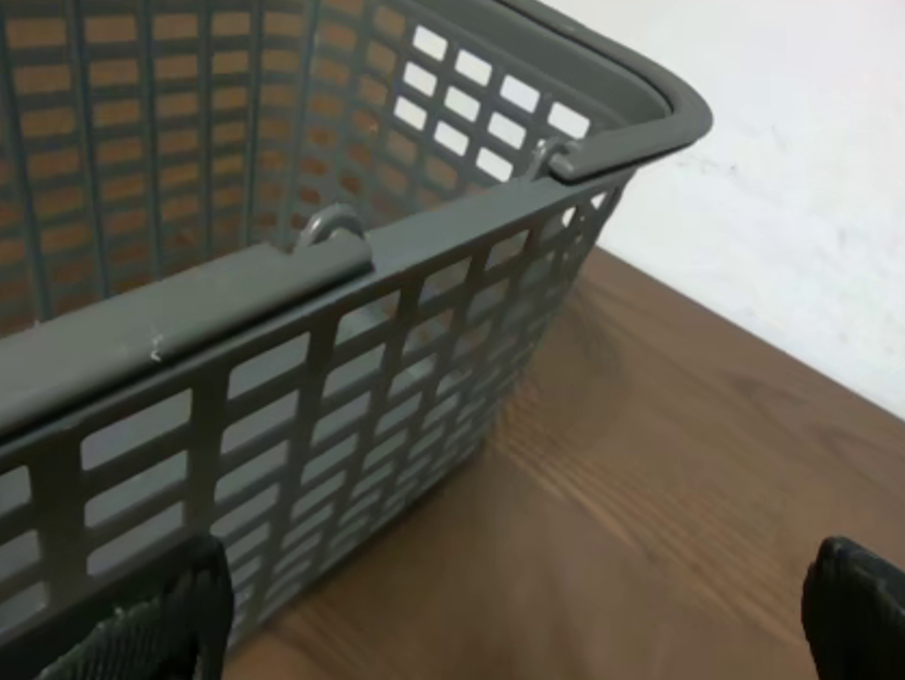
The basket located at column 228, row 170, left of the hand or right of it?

The answer is left.

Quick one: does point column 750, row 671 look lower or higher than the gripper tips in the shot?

In the shot, point column 750, row 671 appears lower than the gripper tips.

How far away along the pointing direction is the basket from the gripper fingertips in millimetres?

About 398 mm along the axis.

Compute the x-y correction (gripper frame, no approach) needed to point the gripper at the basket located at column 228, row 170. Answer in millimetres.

Move 191 mm left and 41 mm down.

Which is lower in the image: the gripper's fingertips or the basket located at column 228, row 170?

The gripper's fingertips are lower in the image.

